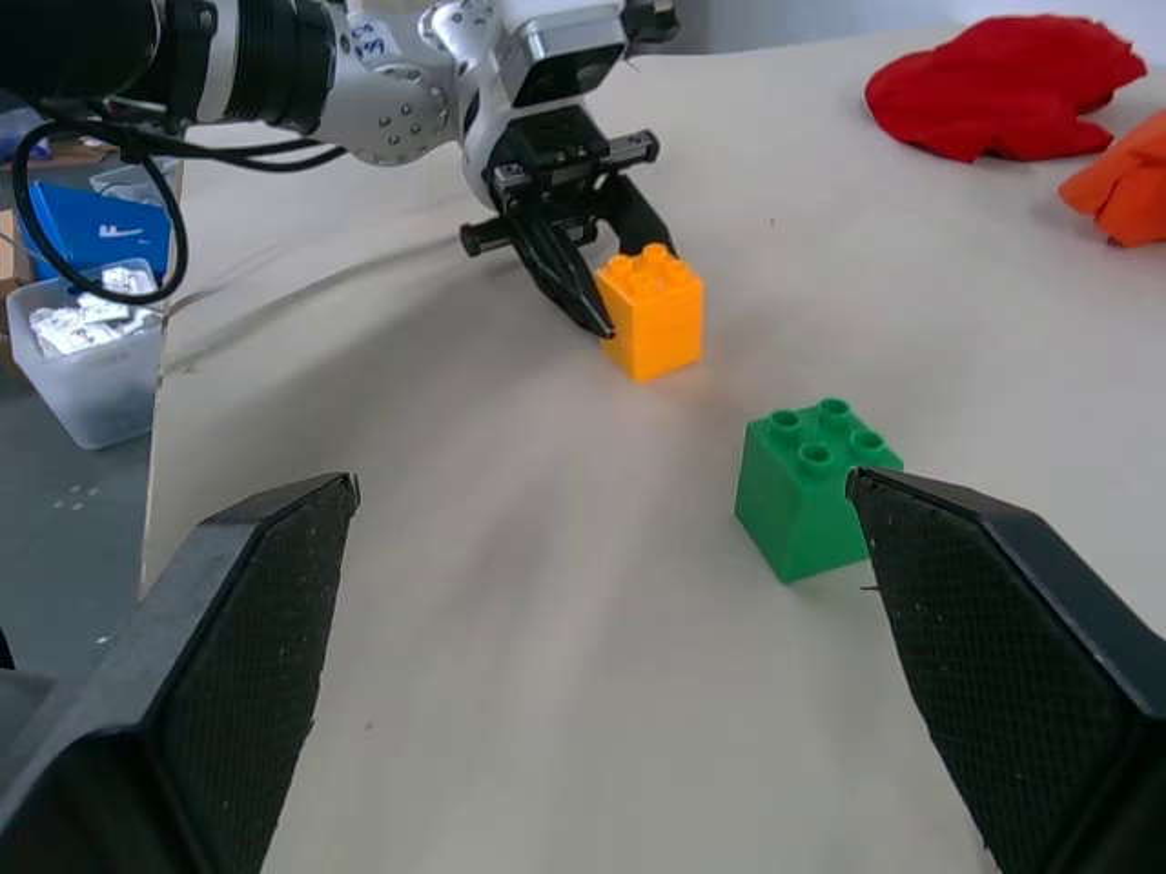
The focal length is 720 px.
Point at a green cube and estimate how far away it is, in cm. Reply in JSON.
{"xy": [795, 510], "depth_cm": 19.1}
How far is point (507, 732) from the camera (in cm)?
17.9
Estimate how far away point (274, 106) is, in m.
0.301
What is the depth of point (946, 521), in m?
0.077
